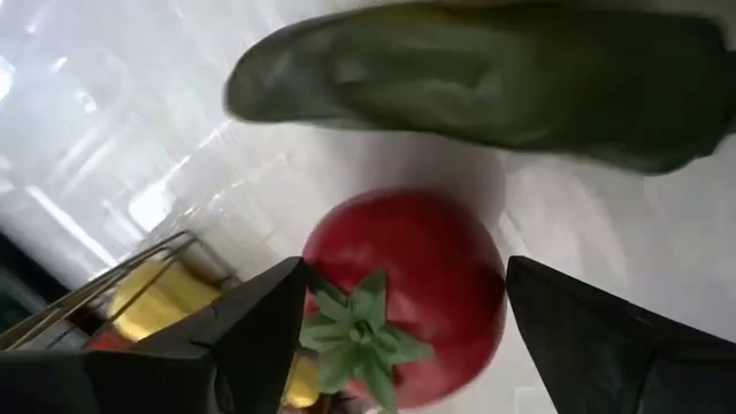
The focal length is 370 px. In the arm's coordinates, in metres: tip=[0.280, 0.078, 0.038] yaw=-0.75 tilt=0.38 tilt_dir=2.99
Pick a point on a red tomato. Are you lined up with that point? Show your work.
Red tomato: pixel (408, 289)
Where the gripper would land: (406, 275)
Offset right in the picture ≈ 0.005 m
Offset up in the picture ≈ 0.008 m (as if seen from straight overhead; perspective puts the point's pixel below the landing spot)
Picture right, in the arm's axes = (cos(yaw), sin(yaw)) = (cos(-0.75), sin(-0.75)) = (0.732, -0.682)
Picture up, in the arm's axes = (-sin(yaw), cos(yaw)) = (0.682, 0.732)
Move = offset right × picture right + offset up × picture up = 0.005 × (0.732, -0.682) + 0.008 × (0.682, 0.732) = (0.009, 0.002) m
Target = tip + move = (0.280, 0.078) + (0.009, 0.002) = (0.289, 0.080) m
Distance to move = √(0.009² + 0.002²) = 0.009 m
Lined up (within 0.02 m)? 0.009 < 0.02, so yes
